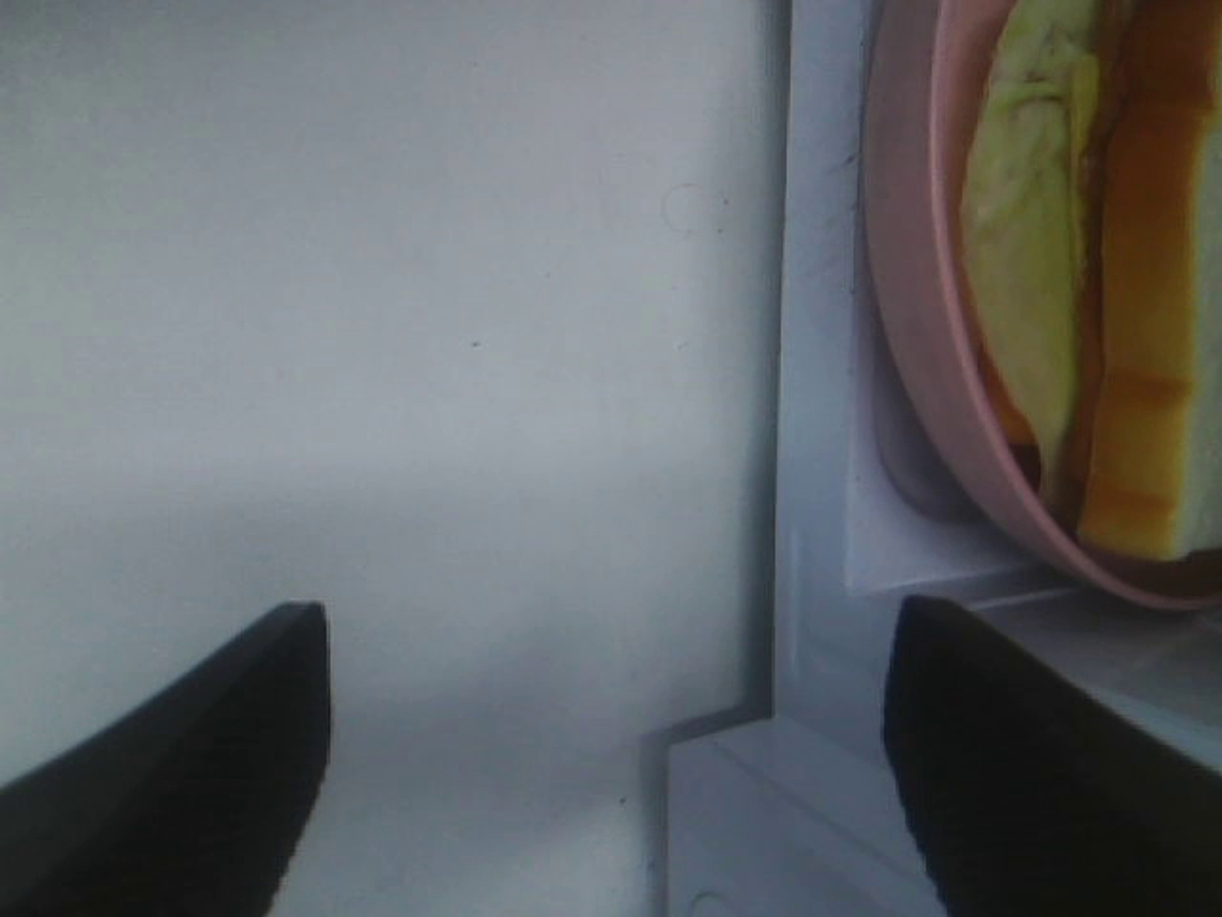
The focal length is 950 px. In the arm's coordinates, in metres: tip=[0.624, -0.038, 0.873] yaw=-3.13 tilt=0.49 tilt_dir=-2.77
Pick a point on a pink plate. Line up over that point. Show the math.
Pink plate: at (936, 42)
Going straight down, the gripper lands at: (370, 461)
Offset right in the image ≈ 0.104 m
Offset up in the image ≈ 0.093 m
Image right, in the arm's axes = (cos(yaw), sin(yaw)) = (cos(-3.13), sin(-3.13)) = (-1.000, -0.012)
Image up, in the arm's axes = (-sin(yaw), cos(yaw)) = (0.012, -1.000)
Move = offset right * image right + offset up * image up = 0.104 * (-1.000, -0.012) + 0.093 * (0.012, -1.000) = (-0.103, -0.094) m
New position = tip + move = (0.624, -0.038) + (-0.103, -0.094) = (0.521, -0.132) m
Length of the move = sqrt((-0.103)^2 + (-0.094)^2) = 0.139 m
Lined up before the move (within 0.02 m)? 0.139 >= 0.02, so no
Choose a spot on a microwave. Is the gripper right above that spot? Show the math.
Microwave: at (787, 812)
Going straight down, the gripper lands at: (370, 461)
Offset right in the image ≈ 0.072 m
Offset up in the image ≈ -0.071 m
Image right, in the arm's axes = (cos(yaw), sin(yaw)) = (cos(-3.13), sin(-3.13)) = (-1.000, -0.012)
Image up, in the arm's axes = (-sin(yaw), cos(yaw)) = (0.012, -1.000)
Move = offset right * image right + offset up * image up = 0.072 * (-1.000, -0.012) + (-0.071) * (0.012, -1.000) = (-0.073, 0.070) m
New position = tip + move = (0.624, -0.038) + (-0.073, 0.070) = (0.551, 0.032) m
Length of the move = sqrt((-0.073)^2 + 0.070^2) = 0.101 m
Lined up (within 0.02 m)? 0.101 >= 0.02, so no
